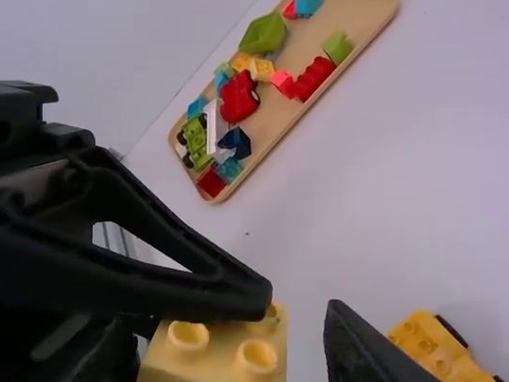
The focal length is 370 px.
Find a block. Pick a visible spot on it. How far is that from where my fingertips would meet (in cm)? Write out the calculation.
Where the fingertips would meet: pixel (229, 322), depth ≈ 9.5 cm
Block: pixel (216, 366), depth ≈ 8.2 cm
Forward = object depth - fingertip depth = 8.2 - 9.5 = -1.3 cm
Right of the fingertips ≈ -0.3 cm
Down from the fingertips ≈ 0.5 cm
Straight-line distance = sqrt(forward^2 + right^2 + down^2) = sqrt((-1.3)^2 + (-0.3)^2 + 0.5^2) = 1.4 cm
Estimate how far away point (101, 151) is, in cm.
12.3
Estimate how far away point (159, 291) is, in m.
0.082
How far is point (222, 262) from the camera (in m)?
0.102
